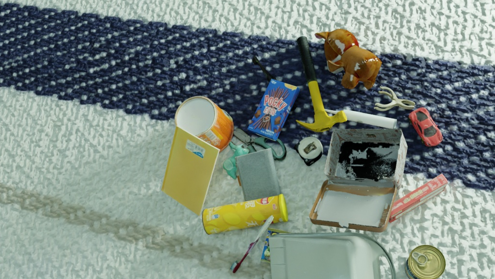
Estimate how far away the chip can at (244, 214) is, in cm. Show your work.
Opposite edges: (202, 221), (286, 207)
Real size across the line of sight ≈ 21.8 cm
Size in the image = √((286 - 202)² + (221 - 207)²) = 85 px
Focal length ≈ 450 px
Depth = focal length × real size / size in the image = 450 × 21.8 / 85 = 115.4 cm
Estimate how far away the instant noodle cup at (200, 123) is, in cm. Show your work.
Opposite edges: (178, 106), (232, 136)
Real size across the line of sight ≈ 16.9 cm
Size in the image = √((232 - 178)² + (136 - 106)²) = 62 px
Depth = focal length × real size / size in the image = 450 × 16.9 / 62 = 122.7 cm
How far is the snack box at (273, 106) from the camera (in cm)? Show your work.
Opposite edges: (285, 83), (261, 135)
Real size across the line of sight ≈ 15.7 cm
Size in the image = √((285 - 261)² + (135 - 83)²) = 57 px
Depth = focal length × real size / size in the image = 450 × 15.7 / 57 = 123.9 cm
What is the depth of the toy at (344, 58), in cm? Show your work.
Opposite edges: (316, 32), (373, 85)
Real size across the line of sight ≈ 20.6 cm
Size in the image = √((373 - 316)² + (85 - 32)²) = 78 px
Depth = focal length × real size / size in the image = 450 × 20.6 / 78 = 118.8 cm
